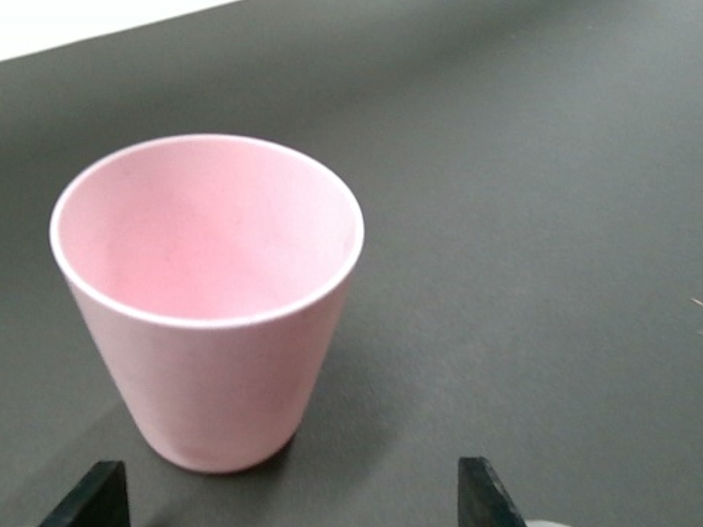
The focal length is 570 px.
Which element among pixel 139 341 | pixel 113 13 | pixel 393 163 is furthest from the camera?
pixel 113 13

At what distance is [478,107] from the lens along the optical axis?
0.400 meters

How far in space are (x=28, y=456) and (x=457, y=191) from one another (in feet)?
0.779

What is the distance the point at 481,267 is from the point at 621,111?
9.32 inches

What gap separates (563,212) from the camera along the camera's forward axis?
0.312 meters

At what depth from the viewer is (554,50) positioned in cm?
50.8

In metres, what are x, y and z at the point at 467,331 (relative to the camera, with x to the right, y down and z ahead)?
(0.048, 0.028, 0.235)

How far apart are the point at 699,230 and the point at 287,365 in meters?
0.275

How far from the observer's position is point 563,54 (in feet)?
1.655

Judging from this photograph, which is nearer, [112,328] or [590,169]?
[112,328]

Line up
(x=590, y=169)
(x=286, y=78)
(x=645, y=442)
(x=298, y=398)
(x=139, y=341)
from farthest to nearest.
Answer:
(x=286, y=78) → (x=590, y=169) → (x=645, y=442) → (x=298, y=398) → (x=139, y=341)

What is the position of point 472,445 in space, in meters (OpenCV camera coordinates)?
(0.041, 0.063, 0.194)

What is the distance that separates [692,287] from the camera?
275 millimetres

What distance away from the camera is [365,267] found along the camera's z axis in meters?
0.258

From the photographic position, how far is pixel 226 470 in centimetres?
17.2

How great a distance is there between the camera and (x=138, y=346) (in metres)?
0.120

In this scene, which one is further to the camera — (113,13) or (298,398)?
(113,13)

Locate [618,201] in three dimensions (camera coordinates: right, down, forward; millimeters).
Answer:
(152, -35, 328)

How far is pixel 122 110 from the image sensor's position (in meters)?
0.339

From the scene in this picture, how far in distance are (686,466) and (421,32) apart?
41.2cm

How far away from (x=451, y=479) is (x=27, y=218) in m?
0.215

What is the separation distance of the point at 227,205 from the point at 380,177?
0.153 meters
